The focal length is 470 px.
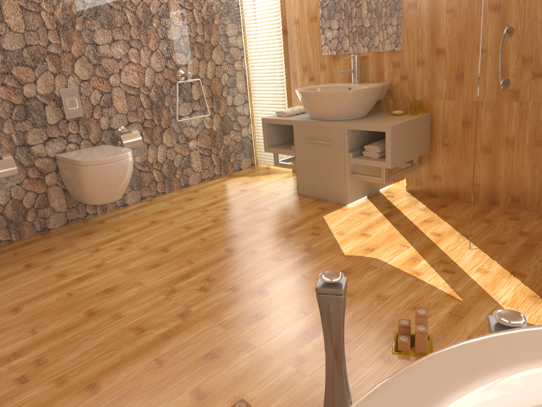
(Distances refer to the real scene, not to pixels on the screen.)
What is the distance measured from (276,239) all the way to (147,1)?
6.82 feet

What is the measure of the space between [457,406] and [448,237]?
221cm

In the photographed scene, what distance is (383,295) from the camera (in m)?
2.08

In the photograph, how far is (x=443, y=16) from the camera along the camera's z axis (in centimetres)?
292

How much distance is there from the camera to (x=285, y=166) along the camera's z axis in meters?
3.62

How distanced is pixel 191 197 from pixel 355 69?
5.22 feet

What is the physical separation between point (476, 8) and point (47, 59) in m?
2.70

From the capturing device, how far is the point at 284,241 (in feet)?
9.02

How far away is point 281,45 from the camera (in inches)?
155

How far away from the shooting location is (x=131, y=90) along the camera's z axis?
351 centimetres

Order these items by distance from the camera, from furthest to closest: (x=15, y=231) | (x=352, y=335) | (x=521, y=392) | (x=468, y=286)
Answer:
(x=15, y=231) > (x=468, y=286) > (x=352, y=335) > (x=521, y=392)

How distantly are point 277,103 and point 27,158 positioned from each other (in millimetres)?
2054

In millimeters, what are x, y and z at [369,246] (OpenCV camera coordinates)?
(542, 237, 2579)

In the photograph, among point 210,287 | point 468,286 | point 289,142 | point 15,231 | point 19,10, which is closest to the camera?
point 468,286

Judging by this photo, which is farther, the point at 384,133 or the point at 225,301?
the point at 384,133

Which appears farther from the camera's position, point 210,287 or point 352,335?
point 210,287

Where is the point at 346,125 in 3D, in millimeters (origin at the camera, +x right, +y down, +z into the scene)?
(495, -509, 3062)

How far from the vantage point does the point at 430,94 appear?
10.2 ft

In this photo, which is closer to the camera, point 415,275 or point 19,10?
point 415,275

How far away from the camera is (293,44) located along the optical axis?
3.83 m

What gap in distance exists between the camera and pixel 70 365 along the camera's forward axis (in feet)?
5.87

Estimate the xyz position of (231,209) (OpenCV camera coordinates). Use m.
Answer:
(-0.29, 0.04, 3.39)

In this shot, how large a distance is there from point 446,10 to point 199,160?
2.22m
